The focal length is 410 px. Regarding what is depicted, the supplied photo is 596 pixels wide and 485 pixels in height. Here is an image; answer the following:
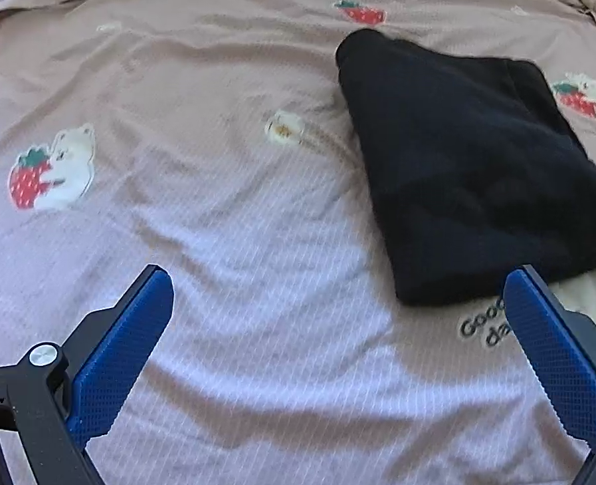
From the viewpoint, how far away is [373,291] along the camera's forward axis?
26.1 cm

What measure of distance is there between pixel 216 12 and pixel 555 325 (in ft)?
1.533

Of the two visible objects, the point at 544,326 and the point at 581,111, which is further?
the point at 581,111

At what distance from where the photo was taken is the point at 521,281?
0.101 meters

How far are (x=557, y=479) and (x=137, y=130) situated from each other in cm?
41.1

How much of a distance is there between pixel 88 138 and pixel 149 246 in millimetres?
132

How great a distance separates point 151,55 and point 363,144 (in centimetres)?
24.6

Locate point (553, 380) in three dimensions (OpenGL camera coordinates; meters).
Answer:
(0.059, -0.037, -0.081)

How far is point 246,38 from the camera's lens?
15.38 inches

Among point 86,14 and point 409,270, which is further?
point 86,14

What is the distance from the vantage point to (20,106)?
33.3cm

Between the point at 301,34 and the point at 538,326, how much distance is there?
40.1 cm

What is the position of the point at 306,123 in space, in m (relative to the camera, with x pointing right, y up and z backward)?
(0.007, 0.101, -0.339)

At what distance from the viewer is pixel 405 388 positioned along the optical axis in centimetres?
22.6

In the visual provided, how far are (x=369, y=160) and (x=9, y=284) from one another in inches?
11.21

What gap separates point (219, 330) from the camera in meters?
0.243

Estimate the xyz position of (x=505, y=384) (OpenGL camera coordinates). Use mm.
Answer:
(127, -96, -227)

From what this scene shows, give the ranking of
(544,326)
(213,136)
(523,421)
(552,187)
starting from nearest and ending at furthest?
1. (544,326)
2. (523,421)
3. (552,187)
4. (213,136)

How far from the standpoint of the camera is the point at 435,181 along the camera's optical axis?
0.257 m

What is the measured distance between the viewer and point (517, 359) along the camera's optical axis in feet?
0.773

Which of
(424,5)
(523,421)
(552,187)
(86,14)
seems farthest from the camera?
(424,5)

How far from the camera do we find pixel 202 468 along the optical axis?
199 mm

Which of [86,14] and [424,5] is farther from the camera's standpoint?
[424,5]
